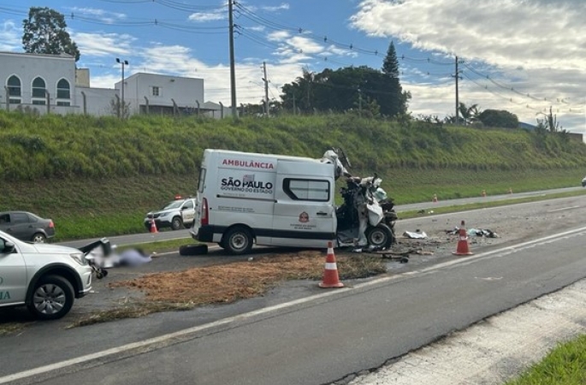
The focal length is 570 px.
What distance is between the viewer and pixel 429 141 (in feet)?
183

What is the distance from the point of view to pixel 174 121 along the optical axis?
126 feet

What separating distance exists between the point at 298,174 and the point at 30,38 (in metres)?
76.0

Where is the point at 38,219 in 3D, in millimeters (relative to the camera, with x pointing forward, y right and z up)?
(21141, -9450, -999)

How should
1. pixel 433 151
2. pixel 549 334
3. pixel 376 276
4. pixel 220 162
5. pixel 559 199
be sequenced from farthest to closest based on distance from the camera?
1. pixel 433 151
2. pixel 559 199
3. pixel 220 162
4. pixel 376 276
5. pixel 549 334

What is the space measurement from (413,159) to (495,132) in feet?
74.2

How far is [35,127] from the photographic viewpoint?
30.5m

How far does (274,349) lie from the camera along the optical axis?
6.29 meters

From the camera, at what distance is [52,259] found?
7727 millimetres

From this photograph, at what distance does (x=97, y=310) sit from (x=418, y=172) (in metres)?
43.8

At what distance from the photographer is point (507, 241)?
15906 millimetres

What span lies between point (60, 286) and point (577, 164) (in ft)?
248

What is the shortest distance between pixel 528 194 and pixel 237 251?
3814cm

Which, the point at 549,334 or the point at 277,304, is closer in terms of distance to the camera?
the point at 549,334

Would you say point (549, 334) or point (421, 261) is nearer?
point (549, 334)

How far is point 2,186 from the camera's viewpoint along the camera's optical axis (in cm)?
2539

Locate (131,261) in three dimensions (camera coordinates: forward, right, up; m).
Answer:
(12.10, -3.43, -1.46)

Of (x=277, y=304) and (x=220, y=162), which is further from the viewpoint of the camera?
(x=220, y=162)

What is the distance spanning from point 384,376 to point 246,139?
34991 mm

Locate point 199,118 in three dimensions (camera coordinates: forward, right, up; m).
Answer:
(40.25, -6.58, 5.22)

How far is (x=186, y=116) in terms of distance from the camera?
132 feet

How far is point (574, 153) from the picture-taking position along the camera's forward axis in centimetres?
7525

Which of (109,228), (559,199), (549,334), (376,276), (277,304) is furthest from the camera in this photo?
(559,199)
